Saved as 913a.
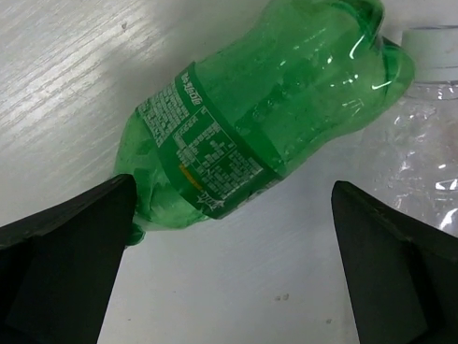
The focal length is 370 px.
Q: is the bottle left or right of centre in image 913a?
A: Right.
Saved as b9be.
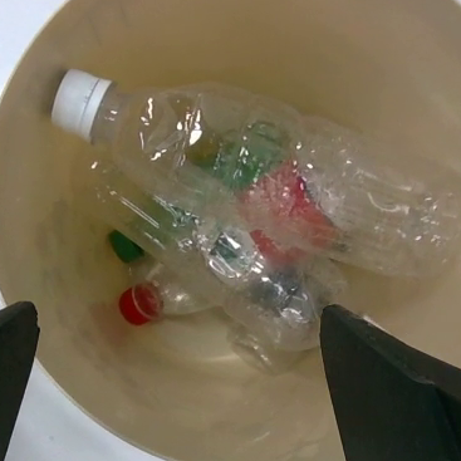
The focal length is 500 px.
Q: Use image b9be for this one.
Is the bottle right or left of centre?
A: Right.
